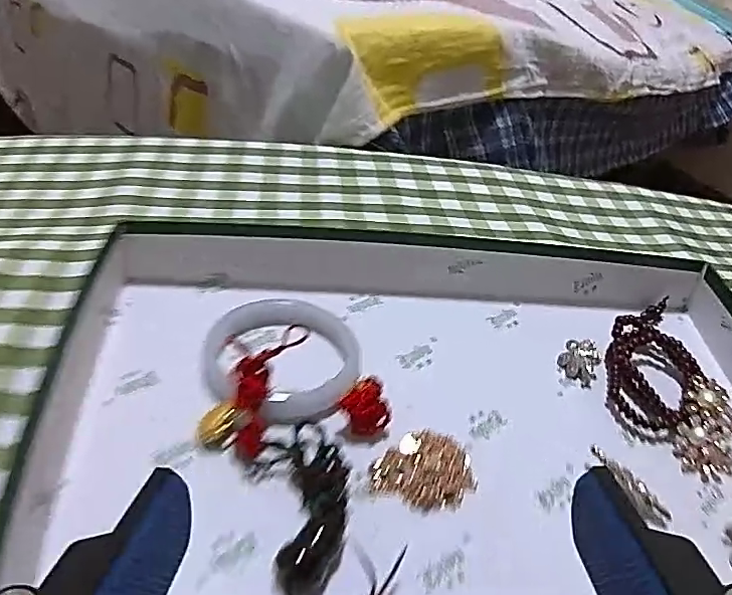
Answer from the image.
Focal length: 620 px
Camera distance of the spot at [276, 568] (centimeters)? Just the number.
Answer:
18.4
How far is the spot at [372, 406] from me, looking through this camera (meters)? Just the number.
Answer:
0.239
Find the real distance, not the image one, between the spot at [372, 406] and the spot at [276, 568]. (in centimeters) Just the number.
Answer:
7.8
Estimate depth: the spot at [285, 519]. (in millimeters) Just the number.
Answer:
209
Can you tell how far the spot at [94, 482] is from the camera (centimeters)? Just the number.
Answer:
20.9
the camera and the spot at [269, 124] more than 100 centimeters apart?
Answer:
No
